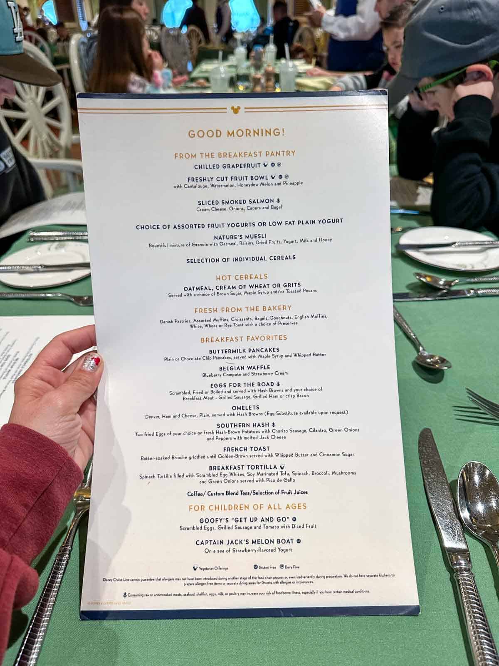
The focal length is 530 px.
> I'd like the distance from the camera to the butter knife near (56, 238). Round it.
approx. 90 cm
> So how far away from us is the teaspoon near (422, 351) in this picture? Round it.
approx. 62 cm
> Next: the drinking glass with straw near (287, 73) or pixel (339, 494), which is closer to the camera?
pixel (339, 494)
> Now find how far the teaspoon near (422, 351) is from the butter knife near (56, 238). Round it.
approx. 63 cm
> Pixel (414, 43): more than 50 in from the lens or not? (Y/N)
N
